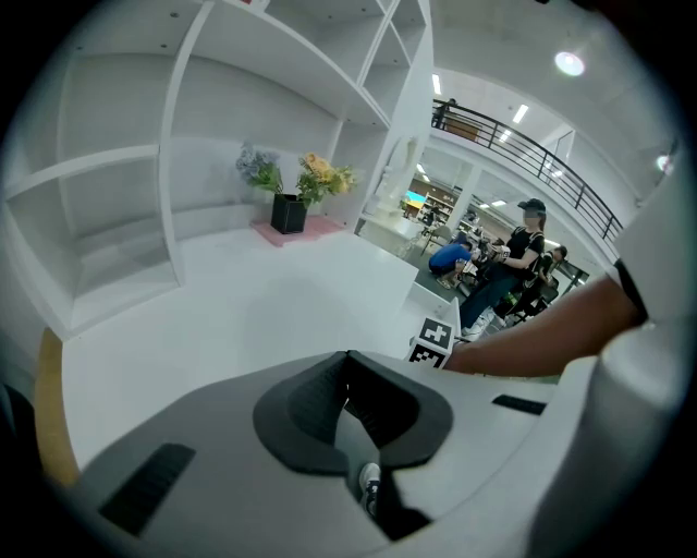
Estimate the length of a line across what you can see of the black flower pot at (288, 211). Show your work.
Actual size: about 11.9 cm
Opposite edges: (272, 212), (306, 216)
Size in the image = sqrt((306 - 272)^2 + (216 - 212)^2) = 34 px
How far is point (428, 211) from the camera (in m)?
3.876
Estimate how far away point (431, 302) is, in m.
0.688
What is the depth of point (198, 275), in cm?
29.1
